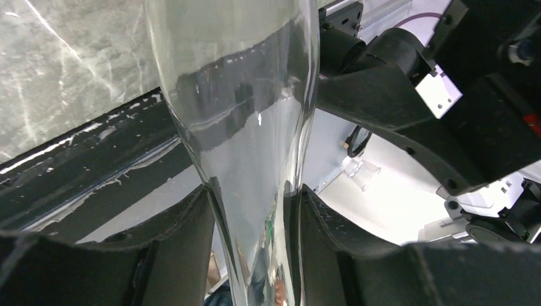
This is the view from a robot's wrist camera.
At what distance from the camera does the spot at (83, 83) appear? A rough figure will do.
Maybe 215 millimeters.
What depth does the camera see the spot at (367, 234) at? A rough figure will do.
80 millimeters, roughly.
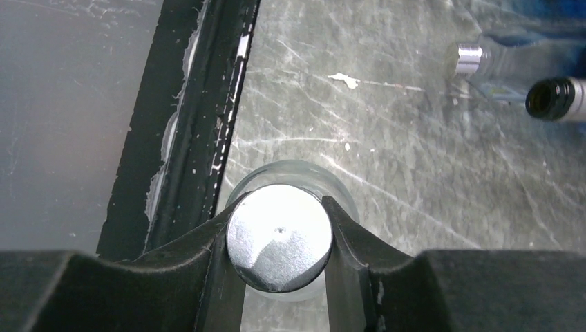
At what distance from the camera does the spot at (397, 44) appear? A rough figure will do.
Maybe 371 millimeters.
What depth does the camera see the spot at (126, 203) at? A rough figure will do.
328 millimeters, roughly.
